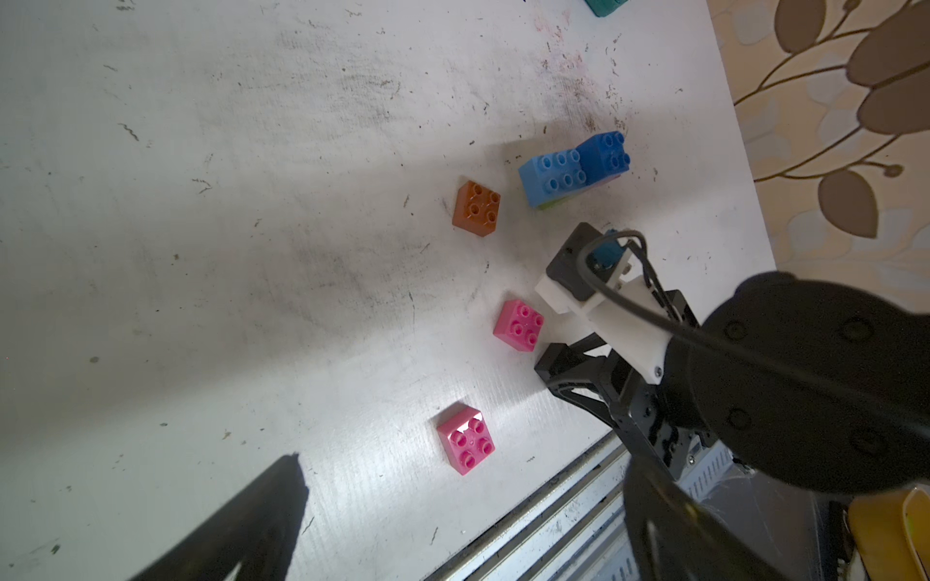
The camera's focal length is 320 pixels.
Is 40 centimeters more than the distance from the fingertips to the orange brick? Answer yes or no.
Yes.
